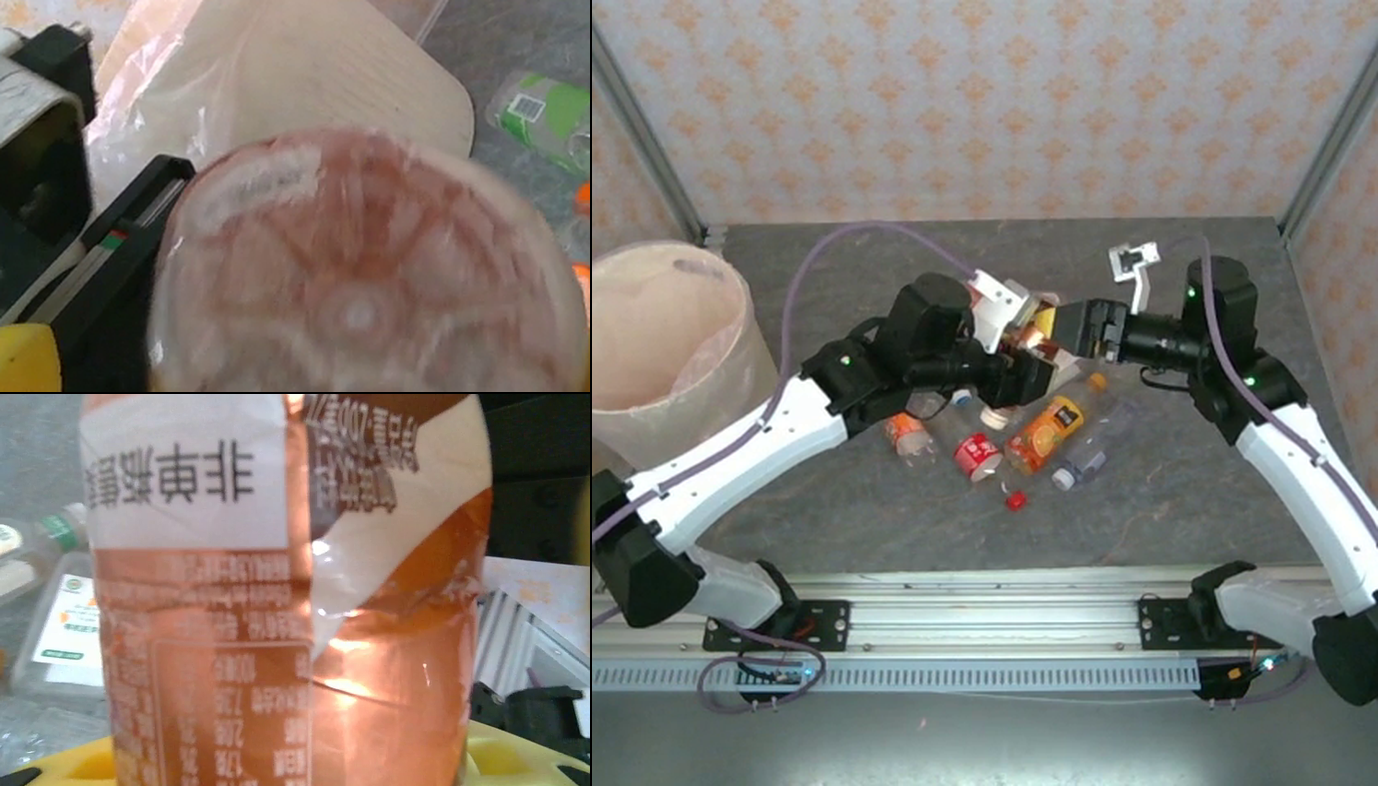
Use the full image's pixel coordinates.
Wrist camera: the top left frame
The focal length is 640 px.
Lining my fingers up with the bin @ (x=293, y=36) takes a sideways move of 1.9 cm left.
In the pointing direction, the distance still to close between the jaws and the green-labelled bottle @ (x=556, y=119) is 34.4 cm.
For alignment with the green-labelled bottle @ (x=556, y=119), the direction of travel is right.
